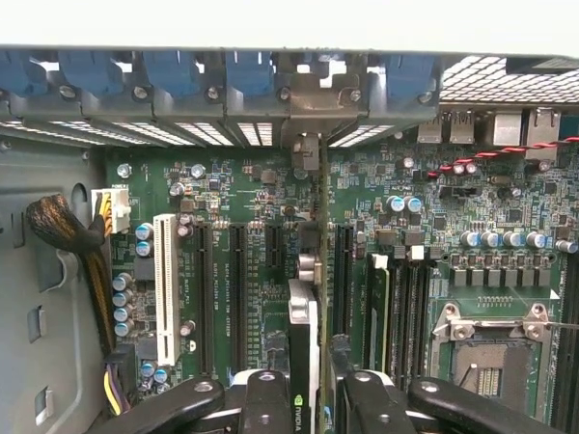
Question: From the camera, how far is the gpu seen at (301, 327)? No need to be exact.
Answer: 15 centimeters

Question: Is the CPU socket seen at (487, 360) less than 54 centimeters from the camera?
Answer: yes

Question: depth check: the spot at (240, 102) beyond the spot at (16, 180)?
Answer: no

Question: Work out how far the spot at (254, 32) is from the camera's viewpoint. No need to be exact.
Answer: 7 centimeters

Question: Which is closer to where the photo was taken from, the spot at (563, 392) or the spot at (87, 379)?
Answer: the spot at (87, 379)

